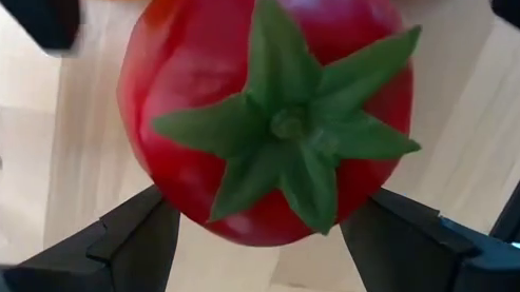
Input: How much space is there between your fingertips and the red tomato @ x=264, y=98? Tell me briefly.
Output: 2.2 inches.
